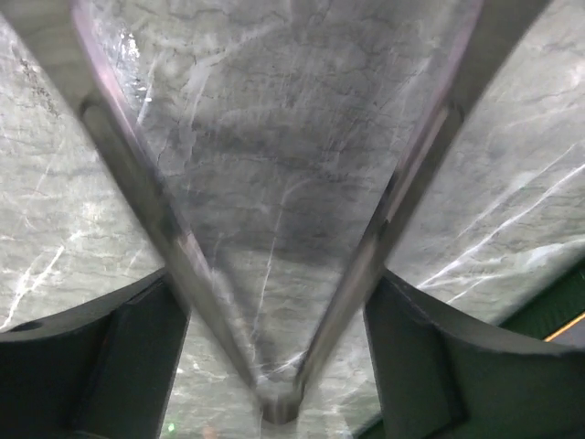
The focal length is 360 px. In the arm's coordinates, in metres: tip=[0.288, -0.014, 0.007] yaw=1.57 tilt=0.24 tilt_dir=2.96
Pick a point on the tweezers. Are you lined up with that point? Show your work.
Tweezers: pixel (56, 27)
Going straight down, the gripper lands at: (277, 262)
Error right in the image ≈ -0.056 m
Error up in the image ≈ 0.088 m
Image right, in the arm's axes = (cos(yaw), sin(yaw)) = (cos(1.57), sin(1.57)) = (0.001, 1.000)
Image up, in the arm's axes = (-sin(yaw), cos(yaw)) = (-1.000, 0.001)
Move = error right · image right + error up · image up = -0.056 · (0.001, 1.000) + 0.088 · (-1.000, 0.001) = (-0.088, -0.056) m
New position = tip + move = (0.288, -0.014) + (-0.088, -0.056) = (0.200, -0.070) m
Distance to move = √((-0.088)² + (-0.056)²) = 0.104 m
Lined up (within 0.02 m)? 0.104 ≥ 0.02, so no
